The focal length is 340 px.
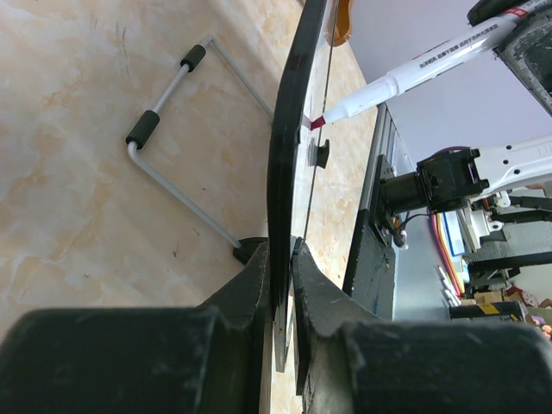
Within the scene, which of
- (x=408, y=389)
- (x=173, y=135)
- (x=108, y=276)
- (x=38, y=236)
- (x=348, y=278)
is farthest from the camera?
(x=348, y=278)

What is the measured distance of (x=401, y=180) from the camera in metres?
0.553

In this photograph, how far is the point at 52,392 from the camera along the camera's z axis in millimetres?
30

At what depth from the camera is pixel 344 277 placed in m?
0.422

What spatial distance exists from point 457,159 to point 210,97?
38.5 cm

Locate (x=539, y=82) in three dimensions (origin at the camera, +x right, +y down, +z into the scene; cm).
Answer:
(10.6, -5.1, 13.7)

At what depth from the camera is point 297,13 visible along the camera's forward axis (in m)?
0.475

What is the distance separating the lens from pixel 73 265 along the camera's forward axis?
158 millimetres

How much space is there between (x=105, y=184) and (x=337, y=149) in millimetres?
354

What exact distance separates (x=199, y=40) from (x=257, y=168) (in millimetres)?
116

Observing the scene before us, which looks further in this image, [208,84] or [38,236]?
[208,84]

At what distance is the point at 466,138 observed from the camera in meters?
0.799

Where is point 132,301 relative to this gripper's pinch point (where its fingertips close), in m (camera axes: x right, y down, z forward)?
(-0.080, 0.031, 0.029)

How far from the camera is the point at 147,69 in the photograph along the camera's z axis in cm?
22.4

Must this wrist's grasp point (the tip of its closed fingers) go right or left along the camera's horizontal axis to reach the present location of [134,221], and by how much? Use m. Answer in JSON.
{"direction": "left", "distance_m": 0.083}

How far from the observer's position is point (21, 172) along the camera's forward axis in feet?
0.491

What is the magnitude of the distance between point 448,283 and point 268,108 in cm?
74.2

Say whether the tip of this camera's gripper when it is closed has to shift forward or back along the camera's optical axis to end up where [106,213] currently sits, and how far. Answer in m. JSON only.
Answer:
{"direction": "forward", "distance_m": 0.029}

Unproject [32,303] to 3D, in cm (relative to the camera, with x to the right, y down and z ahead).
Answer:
(-10.5, 4.1, 14.1)

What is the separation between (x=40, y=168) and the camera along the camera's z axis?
0.156 metres

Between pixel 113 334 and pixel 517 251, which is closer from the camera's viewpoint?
pixel 113 334

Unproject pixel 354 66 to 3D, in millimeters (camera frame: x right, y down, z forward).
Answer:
(144, -275, 656)

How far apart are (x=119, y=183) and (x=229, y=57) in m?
0.174

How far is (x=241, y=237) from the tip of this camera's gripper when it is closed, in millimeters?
119

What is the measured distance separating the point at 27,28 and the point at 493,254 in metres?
5.628

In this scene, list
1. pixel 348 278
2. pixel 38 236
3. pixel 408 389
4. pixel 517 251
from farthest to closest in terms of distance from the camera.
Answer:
1. pixel 517 251
2. pixel 348 278
3. pixel 38 236
4. pixel 408 389

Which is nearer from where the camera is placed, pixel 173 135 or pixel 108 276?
pixel 108 276
